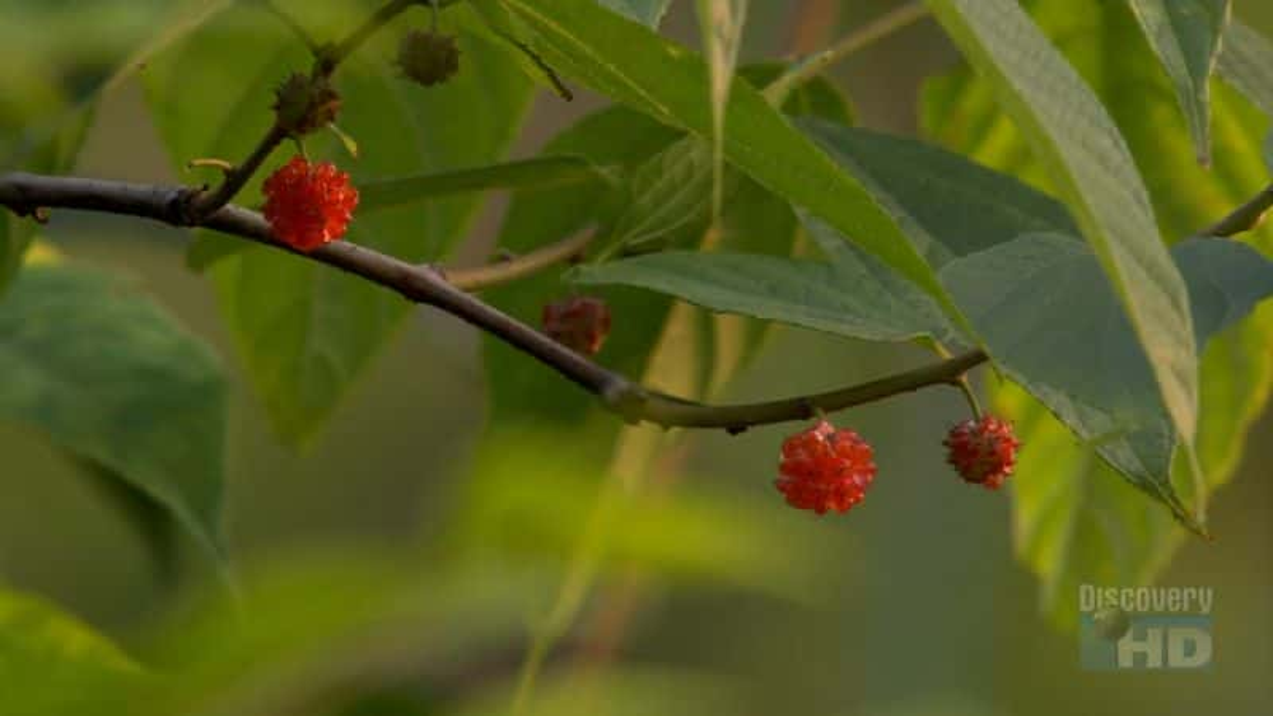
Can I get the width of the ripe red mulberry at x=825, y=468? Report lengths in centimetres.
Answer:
1.9 centimetres
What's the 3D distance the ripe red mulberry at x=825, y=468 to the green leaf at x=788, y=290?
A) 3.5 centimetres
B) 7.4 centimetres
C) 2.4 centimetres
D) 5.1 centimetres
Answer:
A) 3.5 centimetres
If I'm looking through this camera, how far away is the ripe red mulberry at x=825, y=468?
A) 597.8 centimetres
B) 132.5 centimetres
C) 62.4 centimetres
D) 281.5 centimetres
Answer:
C) 62.4 centimetres
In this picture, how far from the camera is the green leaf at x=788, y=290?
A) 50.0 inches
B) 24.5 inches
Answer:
B) 24.5 inches
